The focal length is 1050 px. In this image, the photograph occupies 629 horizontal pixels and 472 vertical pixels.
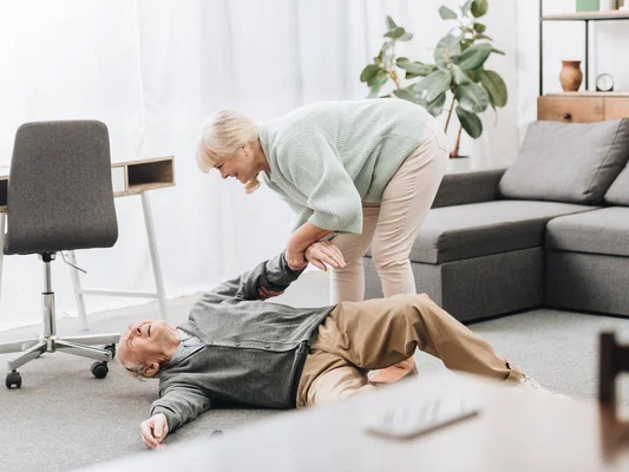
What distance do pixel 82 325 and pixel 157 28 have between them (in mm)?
1547

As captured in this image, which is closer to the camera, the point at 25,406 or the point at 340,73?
the point at 25,406

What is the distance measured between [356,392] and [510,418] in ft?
5.17

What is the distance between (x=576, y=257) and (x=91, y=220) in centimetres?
203

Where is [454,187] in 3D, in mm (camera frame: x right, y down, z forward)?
(674, -235, 5048)

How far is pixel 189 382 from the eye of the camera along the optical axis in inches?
122

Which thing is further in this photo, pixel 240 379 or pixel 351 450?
pixel 240 379

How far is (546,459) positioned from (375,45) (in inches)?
205

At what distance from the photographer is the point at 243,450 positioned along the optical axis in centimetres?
123

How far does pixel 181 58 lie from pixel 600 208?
217 cm

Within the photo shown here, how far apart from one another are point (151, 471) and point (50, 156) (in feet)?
8.80

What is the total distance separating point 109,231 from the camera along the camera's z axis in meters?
3.85

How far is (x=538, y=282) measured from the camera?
4.58 m

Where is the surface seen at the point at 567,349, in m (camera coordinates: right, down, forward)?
(0.93, 0.42, 3.86)

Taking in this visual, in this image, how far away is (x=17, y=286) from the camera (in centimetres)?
479

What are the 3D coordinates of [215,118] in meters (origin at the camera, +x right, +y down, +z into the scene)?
(-0.29, -0.35, 3.12)

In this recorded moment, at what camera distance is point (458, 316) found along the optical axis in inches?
168

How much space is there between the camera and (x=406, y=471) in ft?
3.78

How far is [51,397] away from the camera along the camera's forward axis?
358 centimetres

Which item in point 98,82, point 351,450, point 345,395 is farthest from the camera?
point 98,82

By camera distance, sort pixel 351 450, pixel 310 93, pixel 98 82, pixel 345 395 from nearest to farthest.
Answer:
pixel 351 450
pixel 345 395
pixel 98 82
pixel 310 93

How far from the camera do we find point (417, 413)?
52.3 inches

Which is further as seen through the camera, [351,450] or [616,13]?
[616,13]
